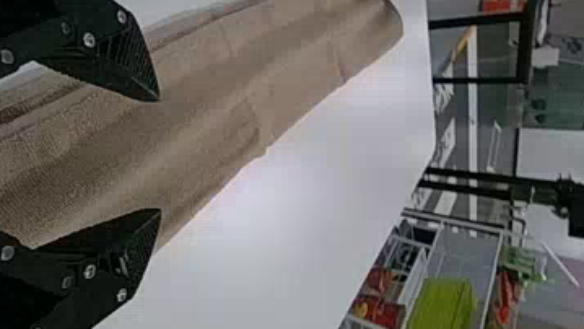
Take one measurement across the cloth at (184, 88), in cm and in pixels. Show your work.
Physical size ≈ 15.3 cm
Opposite edges: (160, 28), (224, 185)
Apparent size = √((224 − 160)² + (185 − 28)²) = 170 px
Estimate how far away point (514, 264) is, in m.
1.613
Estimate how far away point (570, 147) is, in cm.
914.2
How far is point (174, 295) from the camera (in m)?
0.347
